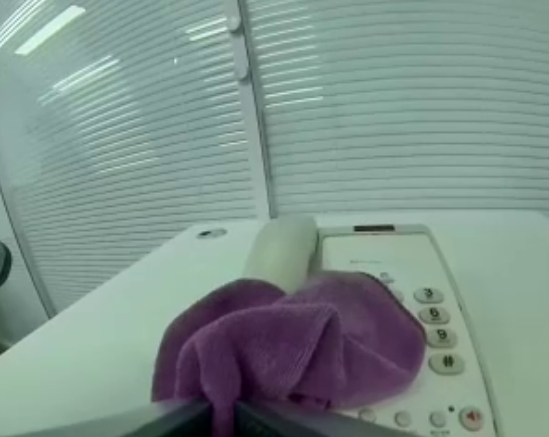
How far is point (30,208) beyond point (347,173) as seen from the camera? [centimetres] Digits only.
21.2

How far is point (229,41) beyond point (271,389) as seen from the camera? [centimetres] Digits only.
48.1

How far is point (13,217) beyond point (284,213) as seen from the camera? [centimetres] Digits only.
19.7

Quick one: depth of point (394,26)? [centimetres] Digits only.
52.1

